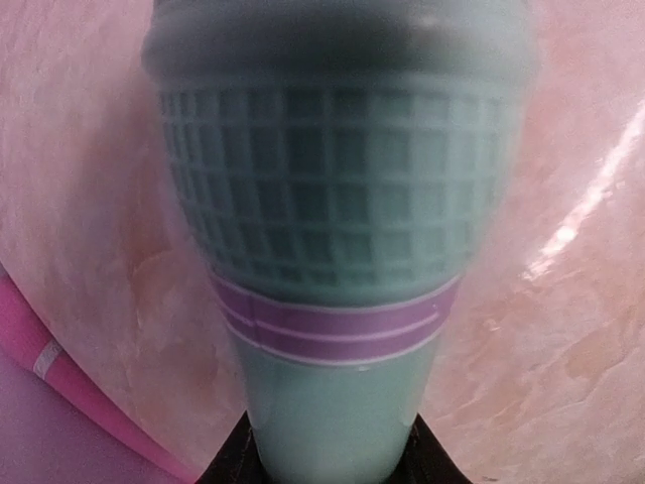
The depth at pixel (545,347) is 11.4 centimetres.
From the viewpoint of this photo, pixel (399,439) is 6.6 centimetres away.
Between pixel (36,282) and pixel (97,157), the one more in the foreground is pixel (97,157).
Looking through the camera, pixel (415,426) is about 7.6 centimetres away.
